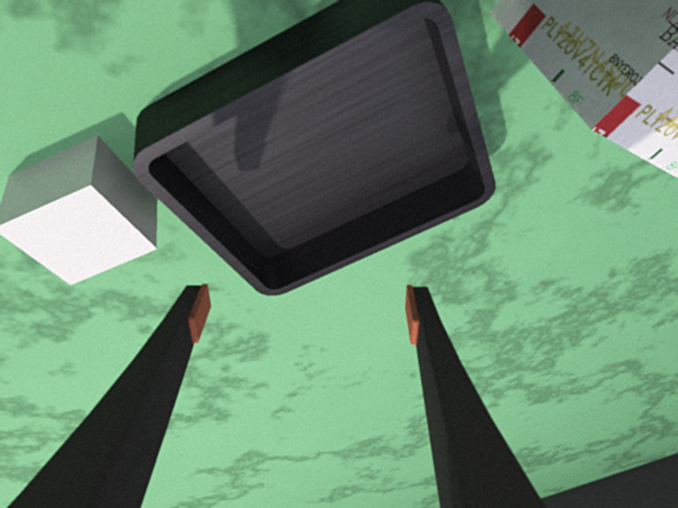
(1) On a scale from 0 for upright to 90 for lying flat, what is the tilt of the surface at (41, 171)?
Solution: Around 0°.
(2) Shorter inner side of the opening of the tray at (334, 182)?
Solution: Around 7.1 centimeters.
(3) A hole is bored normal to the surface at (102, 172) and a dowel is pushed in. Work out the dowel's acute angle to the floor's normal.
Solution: Around 90°.
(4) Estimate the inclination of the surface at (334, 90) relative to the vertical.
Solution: Around 90°.
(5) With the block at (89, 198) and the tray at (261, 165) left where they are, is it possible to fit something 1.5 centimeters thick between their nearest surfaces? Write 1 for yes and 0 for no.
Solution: 0
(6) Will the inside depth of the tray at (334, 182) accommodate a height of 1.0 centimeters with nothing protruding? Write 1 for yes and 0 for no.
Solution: 1
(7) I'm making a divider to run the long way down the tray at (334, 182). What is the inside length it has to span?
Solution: Around 8.4 centimeters.
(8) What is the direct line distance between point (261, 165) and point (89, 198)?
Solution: Around 5.2 centimeters.
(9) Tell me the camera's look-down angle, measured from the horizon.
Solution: Around 40°.
